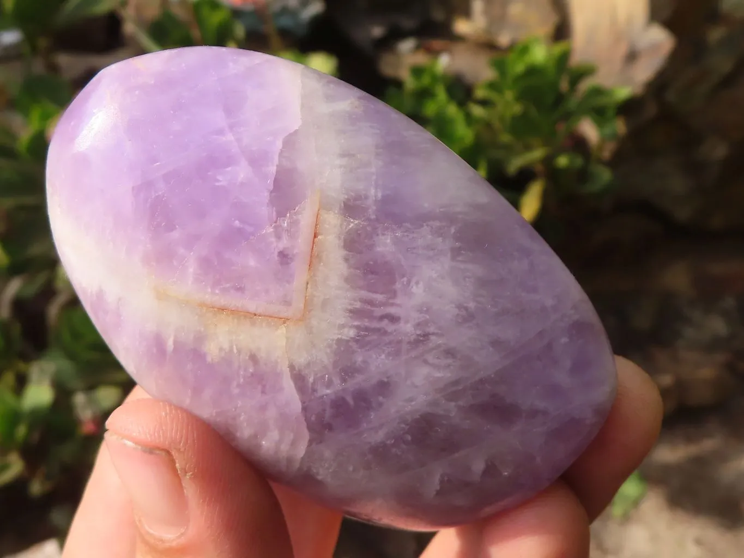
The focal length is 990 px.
the surface at (93, 200) camera range ... 12.0 centimeters.
depth at the purple amethyst stone near (324, 288) ... 11.6 centimeters.
the surface at (67, 229) depth from viewpoint ... 12.3 centimeters.
the surface at (155, 268) z-depth ... 11.8 centimeters.
sensor-to-surface at (307, 433) distance ... 11.8 centimeters.
distance from the surface at (67, 229) to the purple amethyst stone near (324, 288) ... 3.4 centimeters.
